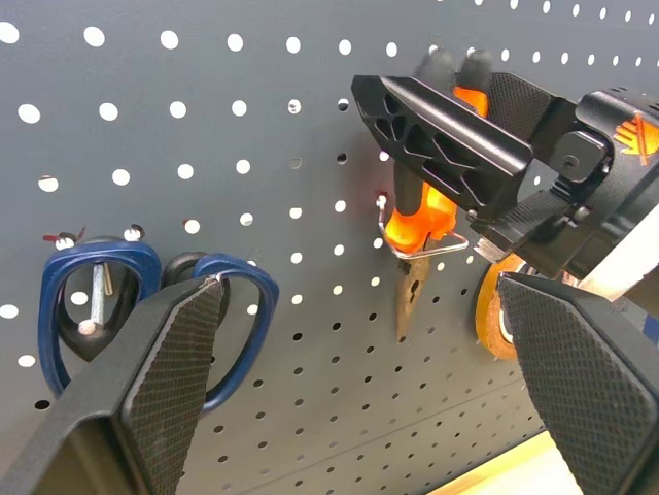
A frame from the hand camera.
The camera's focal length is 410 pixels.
Distance of the spot at pixel x=137, y=362 from the lens, in mm?
65 millimeters from the camera.
Distance of the spot at pixel x=620, y=357 from the lens, in mm?
65 millimeters from the camera.
Distance of the spot at pixel x=591, y=314 from the lens, in mm?
74 millimeters from the camera.
Distance of the spot at pixel x=382, y=64 from the lens, in mm?
200 millimeters from the camera.
